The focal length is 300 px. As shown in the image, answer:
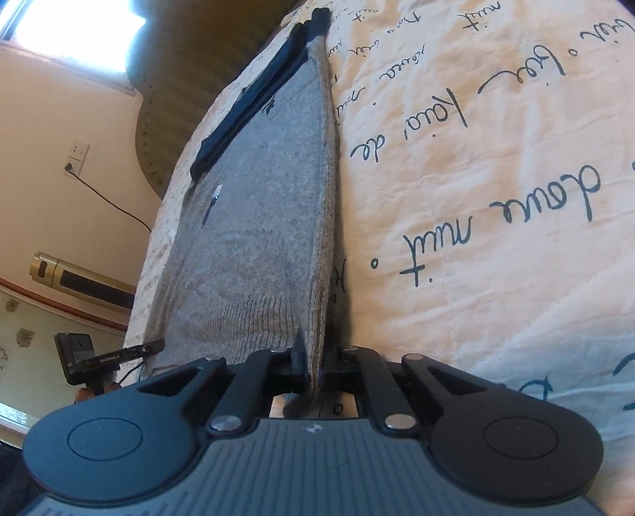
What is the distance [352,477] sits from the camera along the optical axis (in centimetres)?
4.2

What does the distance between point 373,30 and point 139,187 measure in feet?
4.01

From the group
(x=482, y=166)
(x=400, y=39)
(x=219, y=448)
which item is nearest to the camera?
(x=219, y=448)

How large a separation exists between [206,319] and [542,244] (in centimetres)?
25.7

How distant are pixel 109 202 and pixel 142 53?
667 millimetres

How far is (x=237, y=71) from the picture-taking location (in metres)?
1.05

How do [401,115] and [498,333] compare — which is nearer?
[498,333]

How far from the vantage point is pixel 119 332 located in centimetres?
134.5

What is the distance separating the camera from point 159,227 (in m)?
0.81

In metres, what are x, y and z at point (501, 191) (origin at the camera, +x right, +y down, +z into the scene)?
(0.071, -0.029, 0.096)

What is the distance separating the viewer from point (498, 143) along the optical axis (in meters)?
0.10

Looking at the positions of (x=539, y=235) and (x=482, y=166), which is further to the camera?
(x=482, y=166)

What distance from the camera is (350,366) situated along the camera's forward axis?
0.09 meters

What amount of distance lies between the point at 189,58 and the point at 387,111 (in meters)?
1.25

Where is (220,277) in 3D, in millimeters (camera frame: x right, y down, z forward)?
(-89, 9, 267)

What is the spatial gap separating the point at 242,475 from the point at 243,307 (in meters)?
0.16

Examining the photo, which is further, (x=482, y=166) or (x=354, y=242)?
(x=354, y=242)

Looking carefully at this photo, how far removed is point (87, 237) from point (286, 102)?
3.877 feet

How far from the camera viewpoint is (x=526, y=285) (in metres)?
0.08

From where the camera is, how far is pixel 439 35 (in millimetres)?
132

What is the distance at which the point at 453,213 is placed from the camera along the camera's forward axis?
110 millimetres

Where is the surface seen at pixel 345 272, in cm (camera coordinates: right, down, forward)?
(1.4, 0.2, 14.7)

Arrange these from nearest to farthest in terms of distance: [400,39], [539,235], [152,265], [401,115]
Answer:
[539,235] < [401,115] < [400,39] < [152,265]
